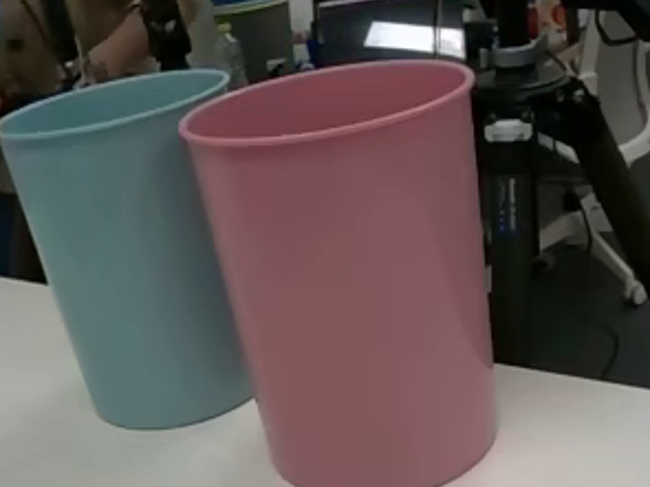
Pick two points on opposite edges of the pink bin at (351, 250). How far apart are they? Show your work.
Physical span ≈ 14.0 cm
Edge pixels: (232, 305), (482, 263)
Apparent span = √((482 − 232)² + (305 − 263)²) = 254 px
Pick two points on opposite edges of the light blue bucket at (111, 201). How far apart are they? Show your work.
Physical span ≈ 25.3 cm
Edge pixels: (108, 85), (154, 428)
Apparent span = √((154 − 108)² + (428 − 85)²) = 346 px
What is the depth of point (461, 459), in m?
0.499
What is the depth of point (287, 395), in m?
0.489
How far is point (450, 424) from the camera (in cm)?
48.9
